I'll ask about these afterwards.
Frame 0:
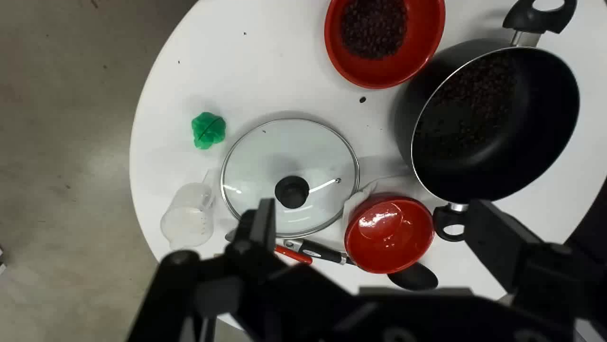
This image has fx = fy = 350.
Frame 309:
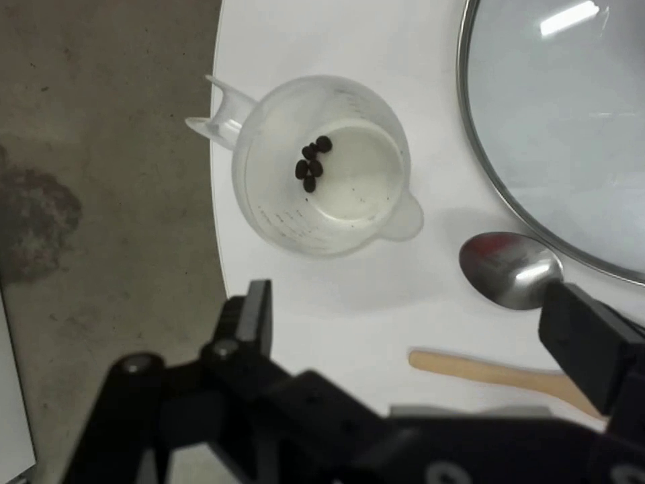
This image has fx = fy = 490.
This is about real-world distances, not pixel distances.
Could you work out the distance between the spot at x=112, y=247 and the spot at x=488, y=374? ~110.2 centimetres
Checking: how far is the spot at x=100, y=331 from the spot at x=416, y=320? ~114.2 centimetres
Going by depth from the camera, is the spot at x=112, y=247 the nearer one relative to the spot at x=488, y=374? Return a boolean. False
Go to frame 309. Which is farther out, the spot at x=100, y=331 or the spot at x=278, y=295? The spot at x=100, y=331
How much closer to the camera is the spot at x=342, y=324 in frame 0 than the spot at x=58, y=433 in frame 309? 125.1 centimetres
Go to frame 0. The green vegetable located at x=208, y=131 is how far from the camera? ~51.2 centimetres
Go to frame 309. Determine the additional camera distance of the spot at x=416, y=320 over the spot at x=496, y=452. ~22.6 centimetres
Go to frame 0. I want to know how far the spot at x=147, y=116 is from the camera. ~54.1 centimetres
